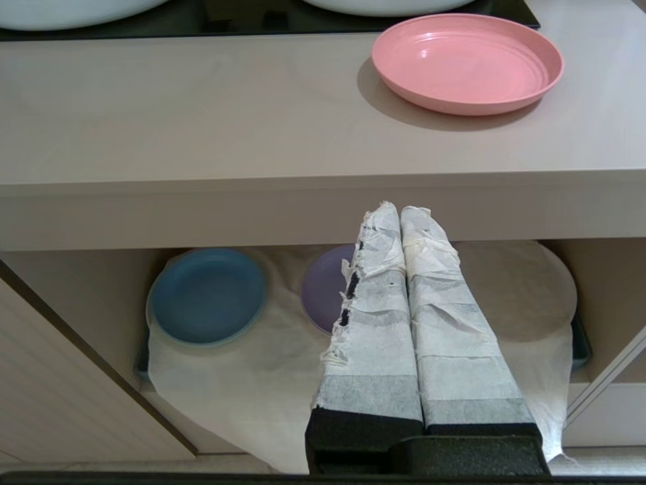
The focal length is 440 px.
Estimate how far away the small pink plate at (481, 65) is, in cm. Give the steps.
Actual span ≈ 19.2 cm
Edges: (371, 59), (563, 71)
Apparent span = sqrt((563 - 371)^2 + (71 - 59)^2) = 192 px
Distance from the camera = focal length * actual span / apparent span = 440 * 19.2 / 192 = 44.0 cm
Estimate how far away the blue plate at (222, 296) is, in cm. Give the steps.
Actual span ≈ 20.0 cm
Edges: (148, 296), (267, 296)
Apparent span = 267 - 148 = 119 px
Distance from the camera = focal length * actual span / apparent span = 440 * 20.0 / 119 = 73.9 cm
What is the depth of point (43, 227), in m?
0.410
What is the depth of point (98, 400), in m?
0.694
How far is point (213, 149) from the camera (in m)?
0.394
